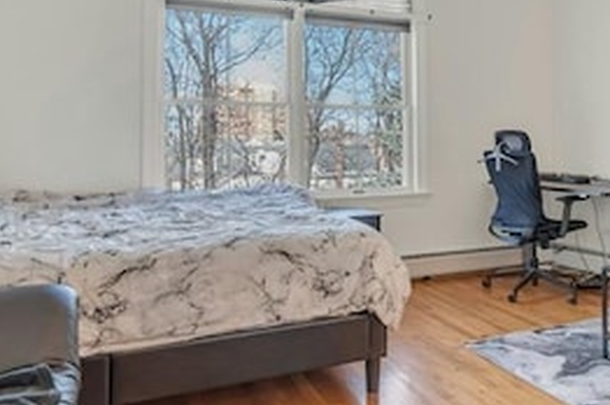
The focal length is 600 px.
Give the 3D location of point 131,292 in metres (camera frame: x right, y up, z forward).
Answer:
(-0.59, -0.29, 2.21)

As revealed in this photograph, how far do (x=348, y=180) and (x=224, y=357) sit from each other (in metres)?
2.35

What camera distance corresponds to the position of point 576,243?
4680 millimetres

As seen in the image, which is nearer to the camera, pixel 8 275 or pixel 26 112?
pixel 8 275

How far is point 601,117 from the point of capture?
4425 mm

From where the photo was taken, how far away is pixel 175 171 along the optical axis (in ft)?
13.4

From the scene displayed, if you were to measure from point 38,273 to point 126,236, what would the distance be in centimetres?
47

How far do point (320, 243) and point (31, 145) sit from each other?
7.15ft

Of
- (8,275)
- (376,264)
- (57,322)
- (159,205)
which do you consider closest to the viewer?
(57,322)

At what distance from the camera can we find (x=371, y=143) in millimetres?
4523

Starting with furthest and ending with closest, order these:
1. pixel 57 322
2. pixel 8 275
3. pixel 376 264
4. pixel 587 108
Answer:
pixel 587 108, pixel 376 264, pixel 8 275, pixel 57 322

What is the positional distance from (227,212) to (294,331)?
0.88 meters

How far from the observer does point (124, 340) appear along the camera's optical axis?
222 cm

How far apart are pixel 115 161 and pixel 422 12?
2.46m

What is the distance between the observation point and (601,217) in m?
4.50

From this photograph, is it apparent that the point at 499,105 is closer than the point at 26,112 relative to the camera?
No

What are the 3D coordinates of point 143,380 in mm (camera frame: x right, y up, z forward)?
(-546, -603, 2255)

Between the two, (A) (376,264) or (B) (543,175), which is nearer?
(A) (376,264)

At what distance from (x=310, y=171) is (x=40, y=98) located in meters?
1.80

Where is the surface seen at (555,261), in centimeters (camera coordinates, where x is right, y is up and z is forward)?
(208, -47, 480)

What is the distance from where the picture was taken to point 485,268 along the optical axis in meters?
4.77

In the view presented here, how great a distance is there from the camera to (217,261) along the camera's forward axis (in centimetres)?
230

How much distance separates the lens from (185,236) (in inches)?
98.6
